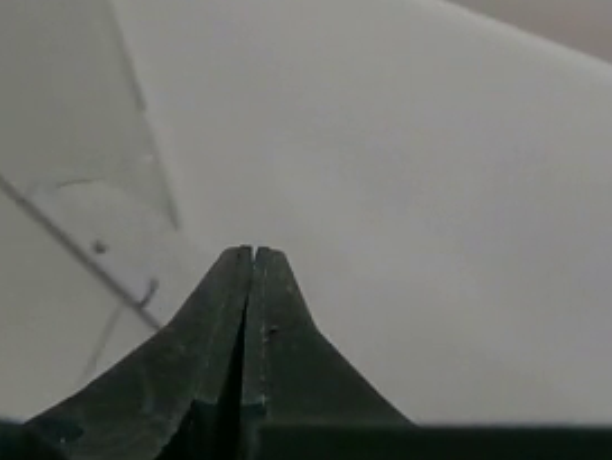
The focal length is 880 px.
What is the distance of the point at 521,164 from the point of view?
1.233 ft

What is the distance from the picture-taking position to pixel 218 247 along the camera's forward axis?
0.714 metres

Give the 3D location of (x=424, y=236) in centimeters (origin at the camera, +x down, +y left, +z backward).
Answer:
(0.3, -6.2, -46.8)

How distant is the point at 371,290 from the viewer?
0.547 metres

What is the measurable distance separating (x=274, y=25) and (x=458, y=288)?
17.0 cm

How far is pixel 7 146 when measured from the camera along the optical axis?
622mm

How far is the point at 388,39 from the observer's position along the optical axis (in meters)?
0.396

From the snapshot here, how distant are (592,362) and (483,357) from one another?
0.272 feet

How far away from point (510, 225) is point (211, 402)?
1.110 feet

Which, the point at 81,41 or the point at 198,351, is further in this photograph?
the point at 81,41

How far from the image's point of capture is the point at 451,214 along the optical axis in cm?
43.8

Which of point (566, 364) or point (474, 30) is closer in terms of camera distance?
point (474, 30)

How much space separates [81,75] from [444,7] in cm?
35.4

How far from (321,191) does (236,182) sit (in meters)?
0.108

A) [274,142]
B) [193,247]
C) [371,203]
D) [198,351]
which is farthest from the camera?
[193,247]

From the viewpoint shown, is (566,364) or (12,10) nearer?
(566,364)

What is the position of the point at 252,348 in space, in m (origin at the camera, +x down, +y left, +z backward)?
(0.013, 0.006, -0.100)

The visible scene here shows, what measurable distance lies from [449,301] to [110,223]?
13.31 inches

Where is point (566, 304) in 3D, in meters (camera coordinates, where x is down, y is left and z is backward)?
(0.033, -0.118, -0.405)

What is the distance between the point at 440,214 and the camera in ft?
1.461

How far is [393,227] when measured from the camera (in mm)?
487

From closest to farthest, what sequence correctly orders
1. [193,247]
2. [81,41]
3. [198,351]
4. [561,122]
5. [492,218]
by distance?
[198,351] < [561,122] < [492,218] < [81,41] < [193,247]

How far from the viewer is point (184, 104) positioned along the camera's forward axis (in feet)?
2.025
